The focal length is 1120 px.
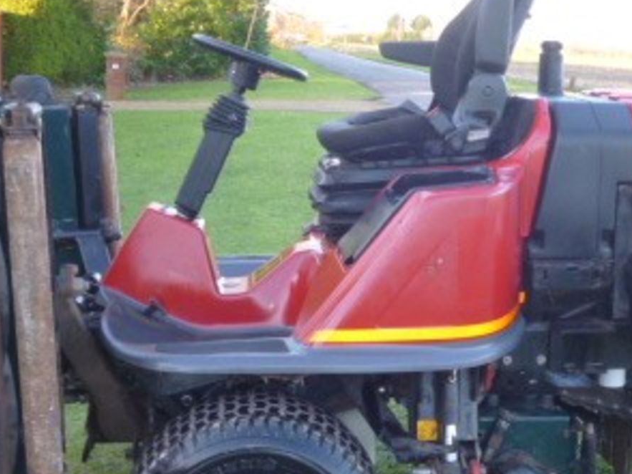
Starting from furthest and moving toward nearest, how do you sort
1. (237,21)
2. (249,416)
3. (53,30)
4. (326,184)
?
(237,21), (53,30), (326,184), (249,416)

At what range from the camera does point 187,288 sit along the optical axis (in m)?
3.67

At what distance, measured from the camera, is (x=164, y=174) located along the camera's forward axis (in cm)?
1232

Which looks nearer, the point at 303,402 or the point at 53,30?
the point at 303,402

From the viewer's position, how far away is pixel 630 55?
51.1 m

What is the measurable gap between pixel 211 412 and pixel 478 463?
86 centimetres

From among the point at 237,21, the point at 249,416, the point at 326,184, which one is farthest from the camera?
the point at 237,21

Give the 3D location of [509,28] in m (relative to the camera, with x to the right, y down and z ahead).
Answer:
(0.60, -0.64, 3.42)

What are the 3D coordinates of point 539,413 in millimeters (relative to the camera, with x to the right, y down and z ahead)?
(715, 565, 3516)

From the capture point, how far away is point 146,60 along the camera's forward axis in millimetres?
28758

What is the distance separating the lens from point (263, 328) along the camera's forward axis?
3.59 metres

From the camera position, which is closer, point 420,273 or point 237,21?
point 420,273

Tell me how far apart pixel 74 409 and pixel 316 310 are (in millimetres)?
2337

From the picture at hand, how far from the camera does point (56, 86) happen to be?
80.2 ft

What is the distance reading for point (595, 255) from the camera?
133 inches

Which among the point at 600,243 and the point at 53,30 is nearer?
the point at 600,243

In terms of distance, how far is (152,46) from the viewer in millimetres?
28604

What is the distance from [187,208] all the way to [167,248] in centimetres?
15

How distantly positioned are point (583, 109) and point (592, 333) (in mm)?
700

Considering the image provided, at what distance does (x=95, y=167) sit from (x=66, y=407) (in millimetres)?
1546

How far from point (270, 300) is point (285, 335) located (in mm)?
304

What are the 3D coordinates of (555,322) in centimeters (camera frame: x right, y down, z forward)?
(76, 27, 348)

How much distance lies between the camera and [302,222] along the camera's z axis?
32.8 feet
